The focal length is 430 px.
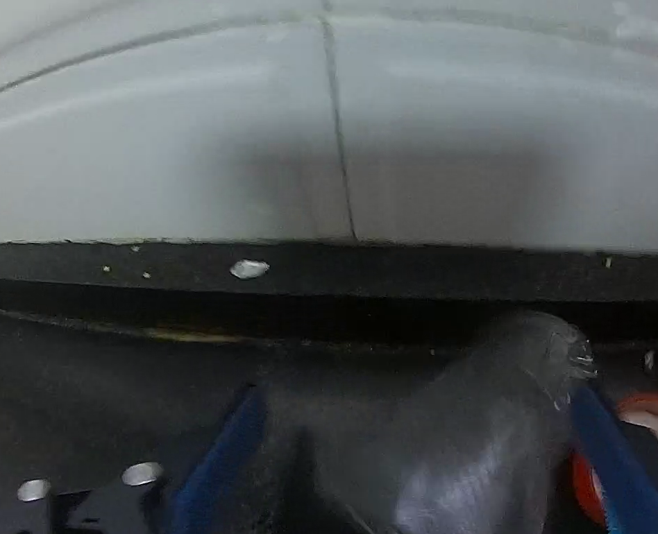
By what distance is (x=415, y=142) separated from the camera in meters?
0.087

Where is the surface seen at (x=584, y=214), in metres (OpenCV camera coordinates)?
(0.067, -0.014, 0.098)

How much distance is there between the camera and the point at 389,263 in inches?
4.80

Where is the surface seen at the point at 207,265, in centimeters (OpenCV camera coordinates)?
(-3.8, 0.0, 13.1)

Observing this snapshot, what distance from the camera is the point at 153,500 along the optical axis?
70mm

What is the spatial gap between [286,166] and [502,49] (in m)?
0.055

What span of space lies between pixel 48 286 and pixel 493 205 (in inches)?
6.50

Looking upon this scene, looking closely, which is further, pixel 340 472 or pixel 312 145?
pixel 340 472

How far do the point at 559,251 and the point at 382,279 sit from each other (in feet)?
0.177

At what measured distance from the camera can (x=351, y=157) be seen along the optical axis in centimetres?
9.3

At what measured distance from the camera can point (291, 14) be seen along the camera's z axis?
6.4 cm

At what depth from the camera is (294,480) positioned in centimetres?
13.1

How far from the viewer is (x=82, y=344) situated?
0.168m

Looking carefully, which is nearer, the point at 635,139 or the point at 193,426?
the point at 635,139

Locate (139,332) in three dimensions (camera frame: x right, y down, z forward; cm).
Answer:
(-8.0, 2.6, 16.5)

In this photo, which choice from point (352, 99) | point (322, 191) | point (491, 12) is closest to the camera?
point (491, 12)

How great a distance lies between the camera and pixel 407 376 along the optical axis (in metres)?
0.143

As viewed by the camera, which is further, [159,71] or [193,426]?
[193,426]

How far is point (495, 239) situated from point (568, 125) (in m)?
0.045

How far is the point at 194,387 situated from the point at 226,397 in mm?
14

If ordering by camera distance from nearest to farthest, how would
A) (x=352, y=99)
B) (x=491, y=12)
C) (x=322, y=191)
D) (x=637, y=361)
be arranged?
(x=491, y=12)
(x=352, y=99)
(x=322, y=191)
(x=637, y=361)

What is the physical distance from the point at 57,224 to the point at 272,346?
9.2cm

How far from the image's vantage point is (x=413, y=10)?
0.060 metres
